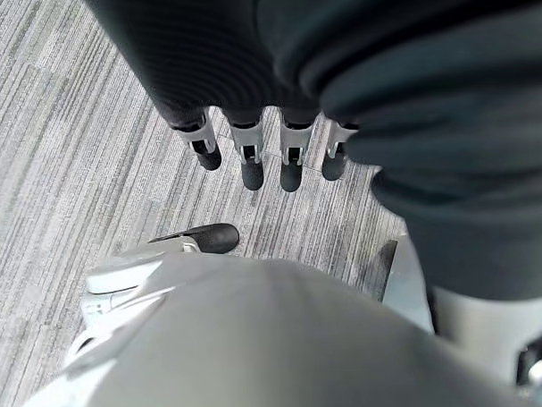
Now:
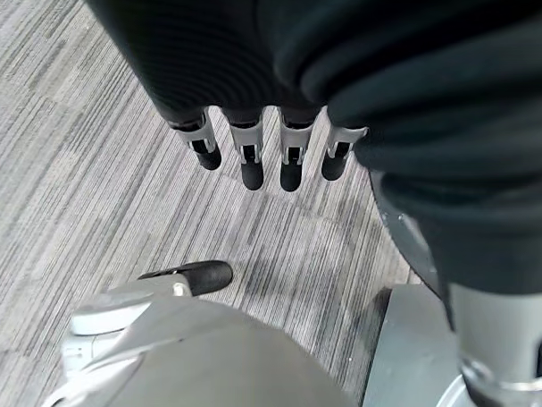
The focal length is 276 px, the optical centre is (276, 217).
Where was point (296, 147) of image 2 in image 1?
on the gripper
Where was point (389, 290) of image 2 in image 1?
[395, 242]
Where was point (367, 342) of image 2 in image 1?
[374, 293]
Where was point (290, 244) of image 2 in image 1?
[294, 203]
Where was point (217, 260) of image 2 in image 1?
[222, 223]
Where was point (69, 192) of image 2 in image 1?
[65, 163]
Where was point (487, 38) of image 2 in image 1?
on the gripper
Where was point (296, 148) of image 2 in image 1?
on the gripper
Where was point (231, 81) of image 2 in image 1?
on the gripper
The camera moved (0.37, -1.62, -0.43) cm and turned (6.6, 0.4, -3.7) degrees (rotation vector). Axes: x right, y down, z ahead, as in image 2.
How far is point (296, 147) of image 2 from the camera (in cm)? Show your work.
Match in image 1: it moves with the camera, so can't triangulate
Depth by eye ≈ 14.0 cm
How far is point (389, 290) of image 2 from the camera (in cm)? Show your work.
Match in image 1: (395, 242)
Lens distortion: small
With the camera's turn undone = (395, 242) rotated by (-6.6, -0.4, 3.7) degrees = (392, 282)
Parallax in y = 282 - 290 = -8 px, too small to triangulate
Depth by eye ≈ 58.9 cm
